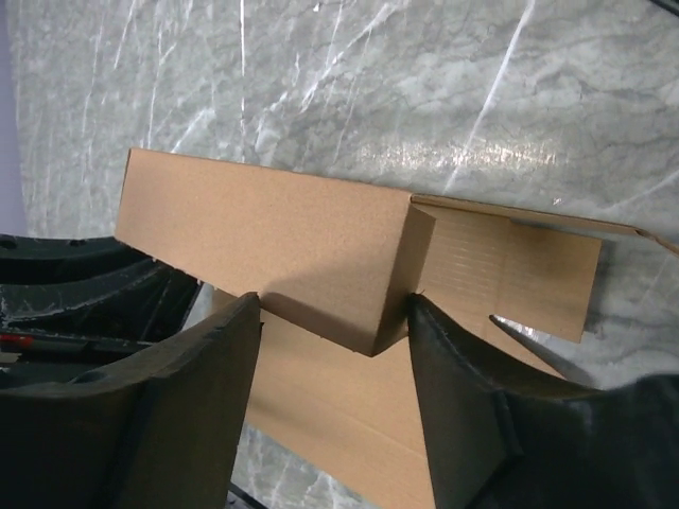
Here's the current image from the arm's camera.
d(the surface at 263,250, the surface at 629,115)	15 centimetres
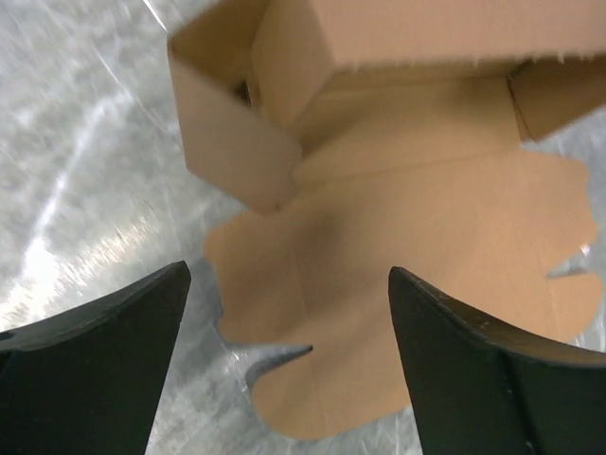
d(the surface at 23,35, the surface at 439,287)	26 centimetres
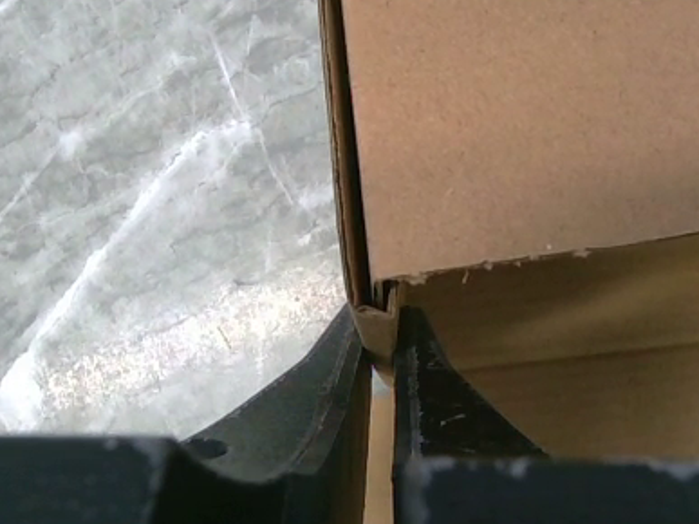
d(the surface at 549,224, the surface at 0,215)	16 centimetres
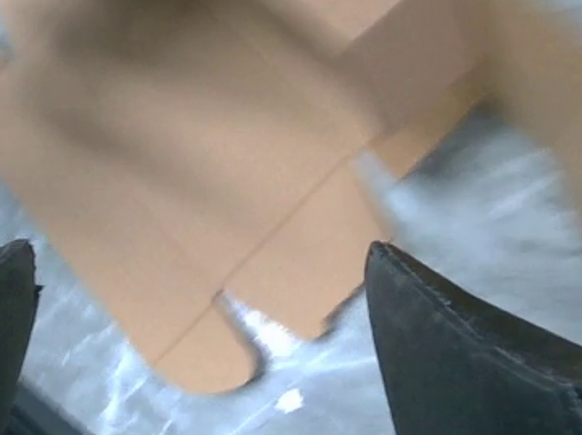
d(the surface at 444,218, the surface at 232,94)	11 centimetres
